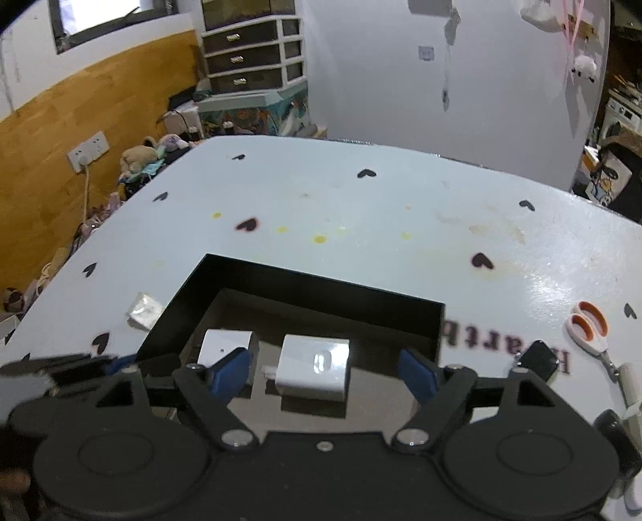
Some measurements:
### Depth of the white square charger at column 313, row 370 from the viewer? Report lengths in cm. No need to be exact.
21 centimetres

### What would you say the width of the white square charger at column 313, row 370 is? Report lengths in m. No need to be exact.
0.05 metres

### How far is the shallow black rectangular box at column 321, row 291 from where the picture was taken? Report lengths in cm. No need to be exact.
23 centimetres

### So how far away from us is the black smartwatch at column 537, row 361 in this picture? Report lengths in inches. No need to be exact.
8 inches

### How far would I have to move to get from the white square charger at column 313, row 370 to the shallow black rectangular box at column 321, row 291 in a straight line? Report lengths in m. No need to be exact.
0.06 metres

